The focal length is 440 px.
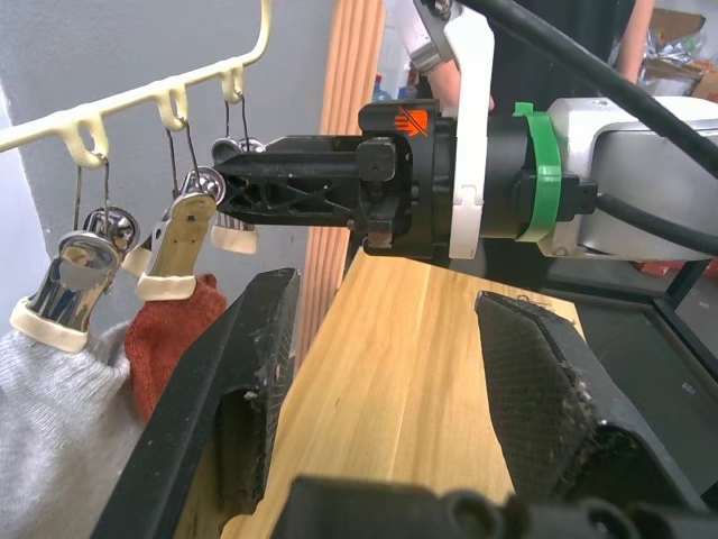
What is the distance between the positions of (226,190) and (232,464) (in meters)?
0.11

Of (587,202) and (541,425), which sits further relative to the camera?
(587,202)

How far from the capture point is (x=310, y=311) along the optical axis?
1.975ft

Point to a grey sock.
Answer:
(49, 421)

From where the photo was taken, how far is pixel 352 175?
145 mm

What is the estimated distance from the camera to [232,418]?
0.205ft

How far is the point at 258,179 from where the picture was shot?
15.3cm

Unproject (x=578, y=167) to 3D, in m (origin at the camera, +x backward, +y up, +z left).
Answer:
(-0.141, 0.032, -0.071)

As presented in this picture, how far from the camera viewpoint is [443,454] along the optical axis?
366 millimetres

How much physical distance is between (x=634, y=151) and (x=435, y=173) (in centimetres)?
6.3

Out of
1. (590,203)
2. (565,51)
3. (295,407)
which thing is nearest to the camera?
(565,51)

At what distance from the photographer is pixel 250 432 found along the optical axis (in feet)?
0.21

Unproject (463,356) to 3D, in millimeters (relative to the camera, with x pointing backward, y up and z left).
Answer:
(-458, -91, -110)

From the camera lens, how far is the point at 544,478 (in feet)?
0.23

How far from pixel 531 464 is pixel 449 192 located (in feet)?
0.30

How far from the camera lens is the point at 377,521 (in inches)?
1.73

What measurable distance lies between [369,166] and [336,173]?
15mm
